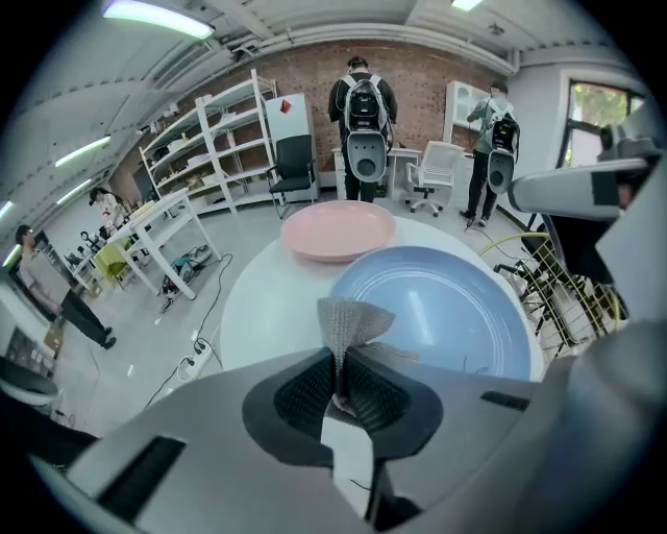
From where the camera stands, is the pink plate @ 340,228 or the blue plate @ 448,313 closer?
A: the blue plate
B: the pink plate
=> A
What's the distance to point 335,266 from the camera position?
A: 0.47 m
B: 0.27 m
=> B
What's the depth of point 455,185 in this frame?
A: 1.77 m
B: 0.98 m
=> A
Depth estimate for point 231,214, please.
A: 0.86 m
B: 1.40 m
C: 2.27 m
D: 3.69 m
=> C
